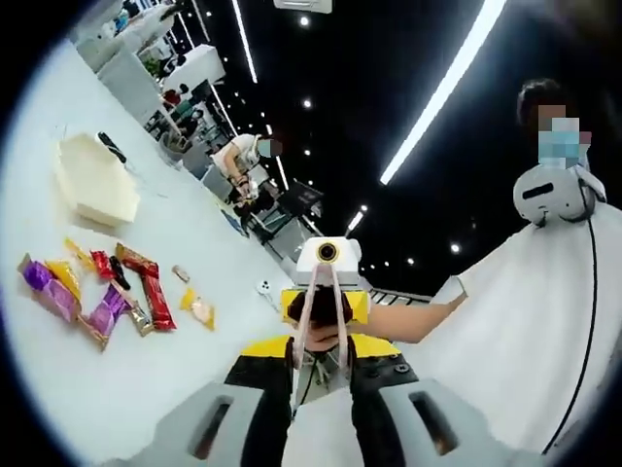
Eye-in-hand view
Input: If you measured straight from the red bar seen at (x=154, y=292) to the spot at pixel (x=225, y=239) with a ruler, what would you get? Round it.
Output: 0.7 m
Input: Between the spot at pixel (x=413, y=262) and the spot at pixel (x=319, y=216), how far is it? Round it.
Output: 3.1 m
Input: Check whether the distance from the camera to the spot at pixel (x=225, y=239) is below 0.6 m. Yes or no?
Output: no
Input: Looking at this photo, would you say the red bar seen at (x=154, y=292) is nearer to the camera than the spot at pixel (x=413, y=262)? Yes or no?
Output: yes
